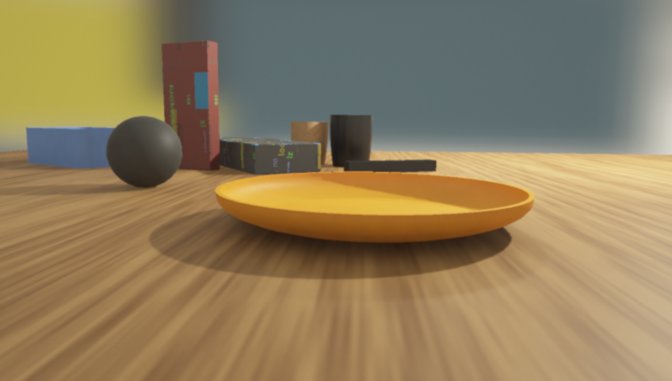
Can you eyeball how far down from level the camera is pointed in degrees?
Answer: 8
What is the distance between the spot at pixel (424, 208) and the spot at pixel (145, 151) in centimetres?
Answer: 21.3
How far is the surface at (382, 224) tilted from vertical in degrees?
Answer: 18
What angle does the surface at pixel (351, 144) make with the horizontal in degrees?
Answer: 86
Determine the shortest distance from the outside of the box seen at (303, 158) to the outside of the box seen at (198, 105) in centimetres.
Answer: 1.5
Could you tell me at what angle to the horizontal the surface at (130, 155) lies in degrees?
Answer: 88
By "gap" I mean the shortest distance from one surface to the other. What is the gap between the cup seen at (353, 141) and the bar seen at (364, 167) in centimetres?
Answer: 4.8
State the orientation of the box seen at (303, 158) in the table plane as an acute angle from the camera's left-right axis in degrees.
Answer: 61
